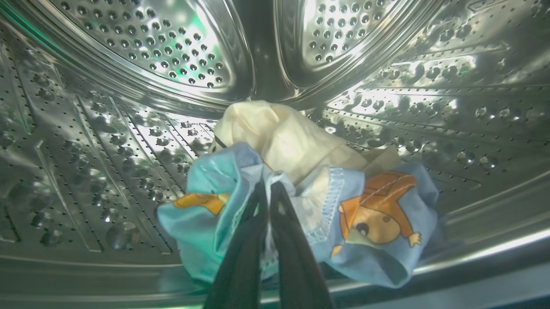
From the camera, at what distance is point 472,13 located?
0.666ft

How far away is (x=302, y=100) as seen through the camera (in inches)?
13.52

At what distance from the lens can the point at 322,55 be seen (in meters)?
0.30

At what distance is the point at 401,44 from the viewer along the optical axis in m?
0.26

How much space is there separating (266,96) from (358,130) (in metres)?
0.15

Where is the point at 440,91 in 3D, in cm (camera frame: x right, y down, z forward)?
(18.3, -6.3, 22.6)

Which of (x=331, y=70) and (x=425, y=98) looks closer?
(x=425, y=98)

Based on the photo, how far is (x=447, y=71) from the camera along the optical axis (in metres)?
0.22

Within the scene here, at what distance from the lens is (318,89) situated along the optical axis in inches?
13.15

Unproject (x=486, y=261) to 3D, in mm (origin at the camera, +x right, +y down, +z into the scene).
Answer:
(93, 49, 86)

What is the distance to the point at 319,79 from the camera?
32.6 centimetres

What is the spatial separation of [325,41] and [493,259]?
0.906 ft

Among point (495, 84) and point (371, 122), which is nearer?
point (495, 84)

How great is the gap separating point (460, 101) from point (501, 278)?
18.7cm

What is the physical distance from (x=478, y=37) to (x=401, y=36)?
80 mm

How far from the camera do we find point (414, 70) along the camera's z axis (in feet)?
0.83

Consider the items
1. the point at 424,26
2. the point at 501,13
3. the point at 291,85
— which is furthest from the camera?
the point at 291,85
